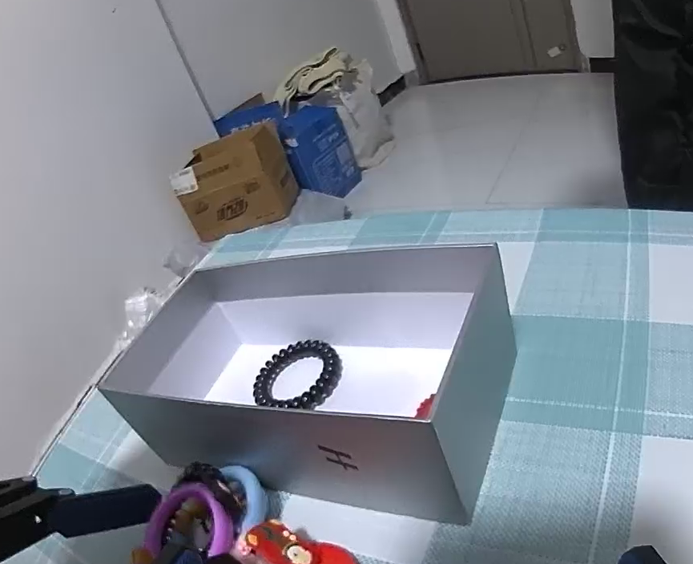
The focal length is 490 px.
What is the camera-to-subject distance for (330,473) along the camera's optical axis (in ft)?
0.581

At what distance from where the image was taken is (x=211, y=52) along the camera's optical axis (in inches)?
55.20

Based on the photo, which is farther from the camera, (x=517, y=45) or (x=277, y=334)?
(x=517, y=45)

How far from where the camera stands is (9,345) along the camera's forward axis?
908mm

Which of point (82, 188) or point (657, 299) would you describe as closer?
point (657, 299)

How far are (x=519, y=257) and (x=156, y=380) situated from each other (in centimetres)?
22.5

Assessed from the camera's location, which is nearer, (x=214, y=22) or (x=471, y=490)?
(x=471, y=490)

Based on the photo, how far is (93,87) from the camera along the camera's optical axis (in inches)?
42.10

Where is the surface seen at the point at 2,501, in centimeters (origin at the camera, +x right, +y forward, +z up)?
(-15.6, 16.3, -8.2)

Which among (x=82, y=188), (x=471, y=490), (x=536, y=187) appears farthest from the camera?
(x=536, y=187)

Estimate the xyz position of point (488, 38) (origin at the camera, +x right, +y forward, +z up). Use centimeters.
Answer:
(64.3, 220.9, 125.9)

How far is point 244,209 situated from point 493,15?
5.658 feet

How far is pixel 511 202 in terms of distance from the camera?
1.209m

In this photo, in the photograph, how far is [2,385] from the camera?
886 mm

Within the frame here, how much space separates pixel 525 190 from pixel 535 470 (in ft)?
3.870

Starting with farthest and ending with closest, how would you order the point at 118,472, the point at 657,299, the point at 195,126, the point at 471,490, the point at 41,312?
the point at 195,126 > the point at 41,312 > the point at 118,472 > the point at 657,299 > the point at 471,490

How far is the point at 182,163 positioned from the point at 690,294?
1.331 metres

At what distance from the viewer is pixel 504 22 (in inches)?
83.49

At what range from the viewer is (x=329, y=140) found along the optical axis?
4.736ft

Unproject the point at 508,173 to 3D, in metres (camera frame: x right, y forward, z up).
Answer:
(0.447, 1.347, 0.326)

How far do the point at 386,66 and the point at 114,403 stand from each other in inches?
96.49

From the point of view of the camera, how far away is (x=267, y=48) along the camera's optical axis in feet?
5.304

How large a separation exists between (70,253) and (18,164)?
0.259m
